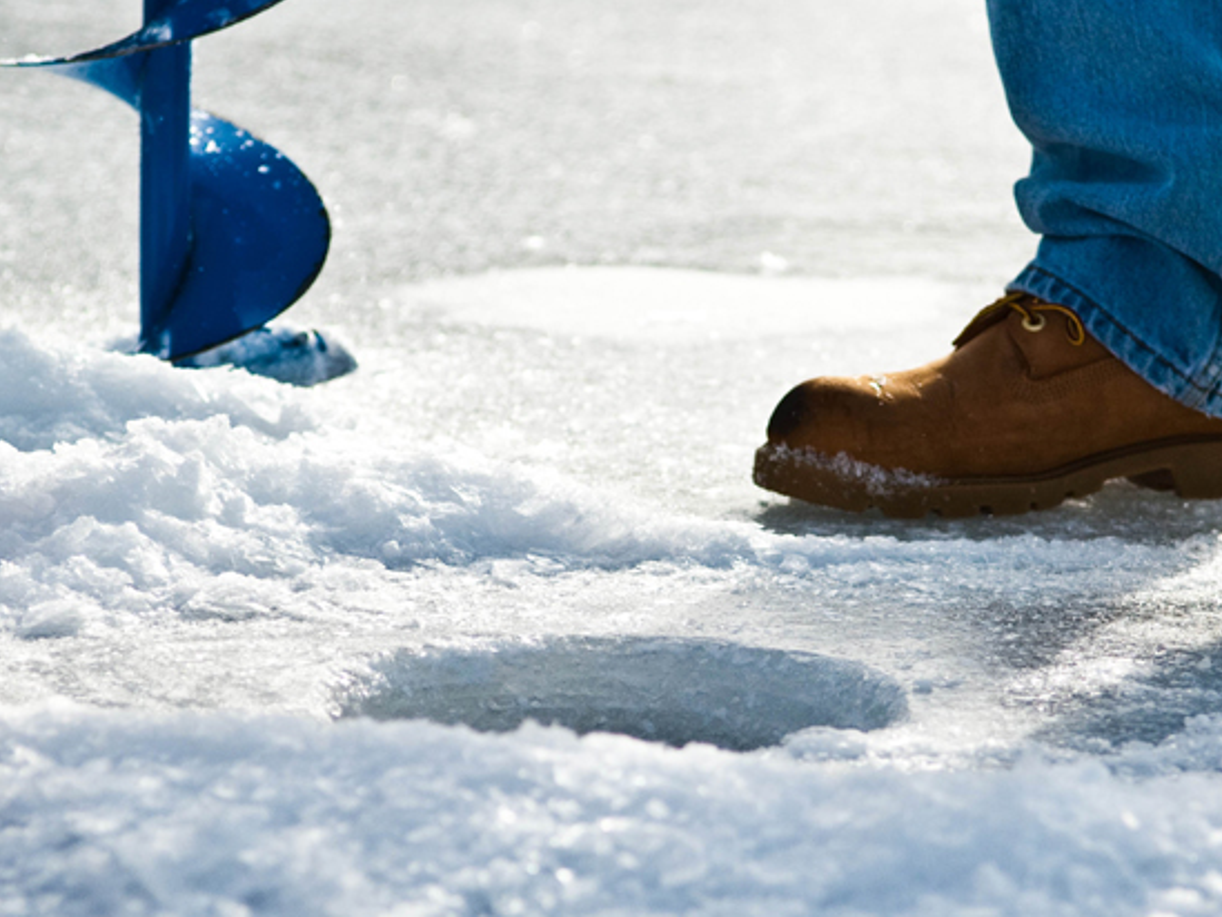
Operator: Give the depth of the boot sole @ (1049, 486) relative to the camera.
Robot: That's 151 centimeters.
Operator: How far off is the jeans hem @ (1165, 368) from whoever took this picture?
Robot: The jeans hem @ (1165, 368) sits about 153 centimeters away.
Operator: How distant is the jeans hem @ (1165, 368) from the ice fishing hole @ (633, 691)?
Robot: 44 centimeters
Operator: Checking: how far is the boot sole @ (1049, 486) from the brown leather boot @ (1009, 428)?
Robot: Estimated: 4 centimeters.
